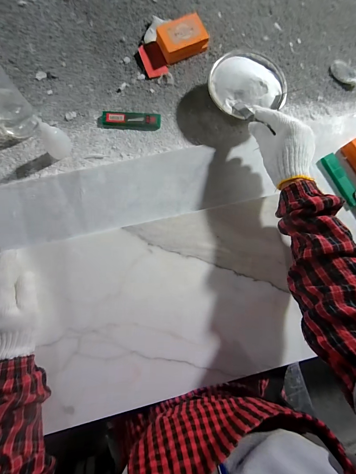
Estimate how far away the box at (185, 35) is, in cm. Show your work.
Edges: (159, 48), (205, 28)
True span ≈ 10.3 cm
Apparent span = √((205 - 159)² + (48 - 28)²) = 50 px
Focal length ≈ 230 px
Depth = focal length · true span / apparent span = 230 · 10.3 / 50 = 47.4 cm
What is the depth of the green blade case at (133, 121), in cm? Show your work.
Edges: (98, 119), (160, 122)
True span ≈ 12.3 cm
Apparent span = √((160 - 98)² + (122 - 119)²) = 62 px
Depth = focal length · true span / apparent span = 230 · 12.3 / 62 = 45.6 cm
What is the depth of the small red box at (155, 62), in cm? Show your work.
Edges: (145, 44), (158, 77)
True span ≈ 7.4 cm
Apparent span = √((158 - 145)² + (77 - 44)²) = 35 px
Depth = focal length · true span / apparent span = 230 · 7.4 / 35 = 48.6 cm
